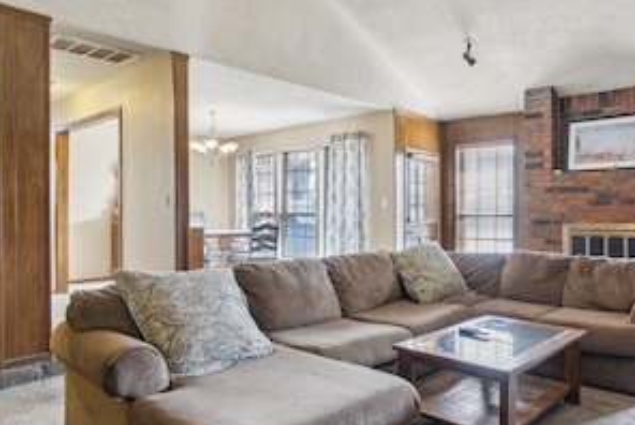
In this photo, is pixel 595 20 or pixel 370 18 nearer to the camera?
pixel 595 20

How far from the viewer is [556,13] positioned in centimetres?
451

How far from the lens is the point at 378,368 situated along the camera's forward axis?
301cm

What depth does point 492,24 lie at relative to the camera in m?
4.89

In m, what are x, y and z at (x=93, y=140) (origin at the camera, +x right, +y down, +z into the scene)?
(-3.20, -1.04, 7.74)

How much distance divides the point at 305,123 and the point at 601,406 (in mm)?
5761

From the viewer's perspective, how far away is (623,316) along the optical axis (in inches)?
125

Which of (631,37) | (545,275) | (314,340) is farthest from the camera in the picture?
(631,37)

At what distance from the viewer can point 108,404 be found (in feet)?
7.15

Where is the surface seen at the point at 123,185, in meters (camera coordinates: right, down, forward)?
(-1.83, -0.25, 5.09)

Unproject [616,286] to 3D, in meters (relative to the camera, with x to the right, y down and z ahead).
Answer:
(2.11, 0.52, 3.36)

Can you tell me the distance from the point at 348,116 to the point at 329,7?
1.87 meters

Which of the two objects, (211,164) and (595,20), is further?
(211,164)

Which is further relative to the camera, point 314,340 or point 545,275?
point 545,275

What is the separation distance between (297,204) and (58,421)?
221 inches

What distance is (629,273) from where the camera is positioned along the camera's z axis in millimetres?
3356

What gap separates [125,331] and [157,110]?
2.65 m

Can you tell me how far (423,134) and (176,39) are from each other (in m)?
3.74

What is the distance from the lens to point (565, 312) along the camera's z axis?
132 inches

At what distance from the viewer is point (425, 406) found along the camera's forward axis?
101 inches

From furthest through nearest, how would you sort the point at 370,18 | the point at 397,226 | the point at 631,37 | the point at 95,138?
the point at 95,138, the point at 397,226, the point at 370,18, the point at 631,37

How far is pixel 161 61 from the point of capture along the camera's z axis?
4.41 m

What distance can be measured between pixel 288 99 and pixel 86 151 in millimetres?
3454
